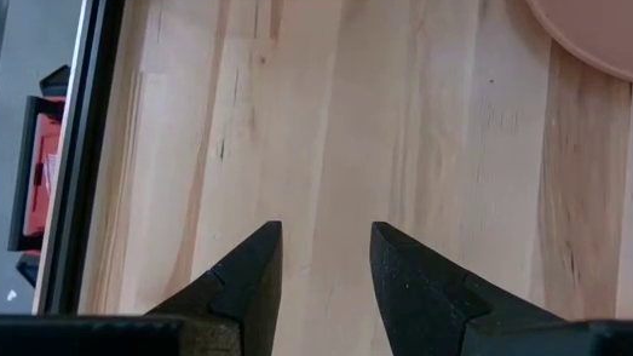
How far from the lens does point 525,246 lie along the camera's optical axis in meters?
0.24

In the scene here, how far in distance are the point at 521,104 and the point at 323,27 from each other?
0.460 ft

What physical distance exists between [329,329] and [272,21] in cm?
22.3

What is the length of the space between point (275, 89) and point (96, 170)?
0.527ft

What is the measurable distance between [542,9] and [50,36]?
1.64 meters

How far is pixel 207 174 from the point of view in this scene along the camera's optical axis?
0.29 metres

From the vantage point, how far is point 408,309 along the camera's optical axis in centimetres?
8.1

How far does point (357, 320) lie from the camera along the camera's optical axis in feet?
0.85

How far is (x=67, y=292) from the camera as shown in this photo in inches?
11.69

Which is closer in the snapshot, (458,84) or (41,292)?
(458,84)

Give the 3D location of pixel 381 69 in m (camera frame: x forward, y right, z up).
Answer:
(0.268, 0.044, 0.074)

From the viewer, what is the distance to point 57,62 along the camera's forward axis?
1.35 metres

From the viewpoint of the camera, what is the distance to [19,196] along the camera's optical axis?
81.6 cm

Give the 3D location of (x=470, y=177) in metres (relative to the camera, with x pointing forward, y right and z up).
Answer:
(0.252, 0.096, 0.001)

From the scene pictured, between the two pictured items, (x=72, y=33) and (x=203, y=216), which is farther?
(x=72, y=33)

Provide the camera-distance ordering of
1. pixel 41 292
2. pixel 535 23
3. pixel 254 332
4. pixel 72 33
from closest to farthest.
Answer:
pixel 254 332
pixel 535 23
pixel 41 292
pixel 72 33

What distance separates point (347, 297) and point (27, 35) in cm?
169.0

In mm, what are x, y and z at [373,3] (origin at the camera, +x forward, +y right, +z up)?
(273, 39, 122)

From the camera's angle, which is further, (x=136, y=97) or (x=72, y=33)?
(x=72, y=33)

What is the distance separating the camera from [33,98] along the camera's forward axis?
0.80 metres

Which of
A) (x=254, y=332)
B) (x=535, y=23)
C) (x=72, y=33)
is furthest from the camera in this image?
(x=72, y=33)

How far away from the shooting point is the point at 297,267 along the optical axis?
27.0 centimetres

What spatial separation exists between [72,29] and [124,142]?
4.487ft
